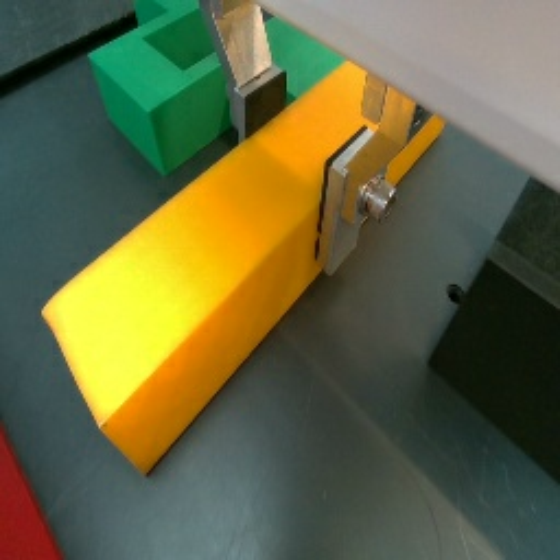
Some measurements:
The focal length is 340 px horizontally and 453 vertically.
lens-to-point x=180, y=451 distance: 119mm.
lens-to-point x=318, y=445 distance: 119mm.
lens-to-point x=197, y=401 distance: 116mm.
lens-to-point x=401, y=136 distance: 96mm.
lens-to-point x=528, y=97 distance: 45mm.
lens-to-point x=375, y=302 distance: 146mm.
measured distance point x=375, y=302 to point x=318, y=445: 53mm.
